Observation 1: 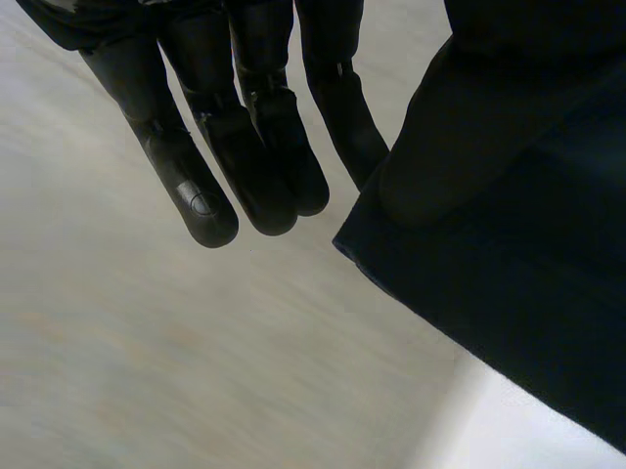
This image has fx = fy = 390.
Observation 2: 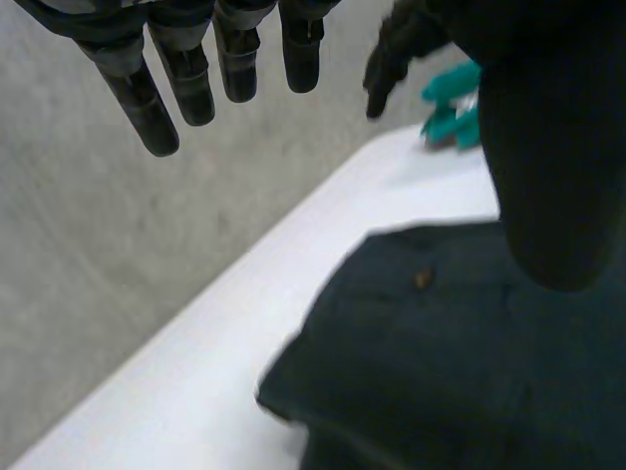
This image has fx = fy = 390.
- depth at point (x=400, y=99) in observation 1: 696 mm
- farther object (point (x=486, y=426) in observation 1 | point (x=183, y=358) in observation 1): point (x=183, y=358) in observation 1
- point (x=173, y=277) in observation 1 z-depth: 584 mm
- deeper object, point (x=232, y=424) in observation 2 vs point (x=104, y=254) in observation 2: point (x=104, y=254) in observation 2
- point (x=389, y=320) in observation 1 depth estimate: 616 mm
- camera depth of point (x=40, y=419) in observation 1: 526 mm
